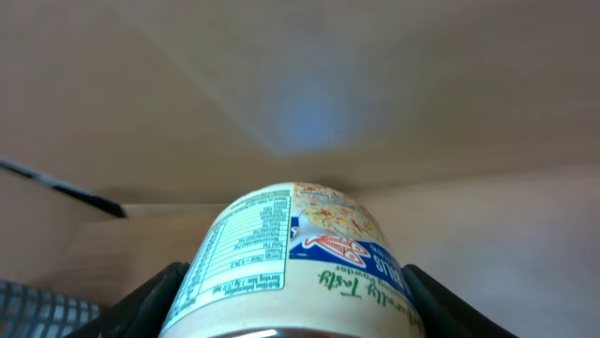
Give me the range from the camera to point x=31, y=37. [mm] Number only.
297
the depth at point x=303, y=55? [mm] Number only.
265
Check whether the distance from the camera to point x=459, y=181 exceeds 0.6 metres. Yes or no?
no
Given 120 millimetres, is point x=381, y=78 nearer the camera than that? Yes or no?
no
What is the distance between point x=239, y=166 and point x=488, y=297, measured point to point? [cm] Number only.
36.2
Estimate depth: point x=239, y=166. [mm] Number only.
471
